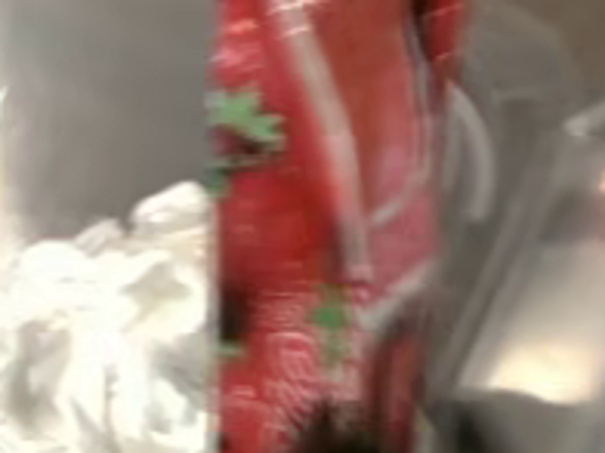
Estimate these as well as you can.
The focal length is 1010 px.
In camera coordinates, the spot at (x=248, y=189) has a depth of 0.09 m.
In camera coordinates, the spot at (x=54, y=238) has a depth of 0.25 m.
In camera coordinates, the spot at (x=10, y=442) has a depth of 0.23 m.
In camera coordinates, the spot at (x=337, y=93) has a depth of 0.09 m.
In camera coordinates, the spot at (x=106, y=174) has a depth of 0.25 m.
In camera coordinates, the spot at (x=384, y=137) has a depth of 0.09 m.
